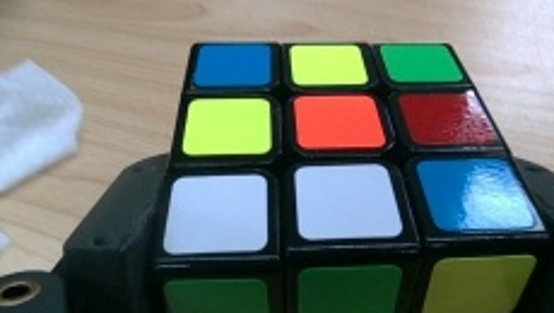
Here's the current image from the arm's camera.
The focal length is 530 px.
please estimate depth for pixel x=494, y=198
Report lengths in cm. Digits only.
7.1
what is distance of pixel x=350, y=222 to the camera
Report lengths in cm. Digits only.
6.8
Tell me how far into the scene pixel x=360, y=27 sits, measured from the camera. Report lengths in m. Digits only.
0.214
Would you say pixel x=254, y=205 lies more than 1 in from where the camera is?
Yep.
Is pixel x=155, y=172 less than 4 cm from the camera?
Nope.
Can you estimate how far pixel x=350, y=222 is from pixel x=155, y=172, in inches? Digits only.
1.4
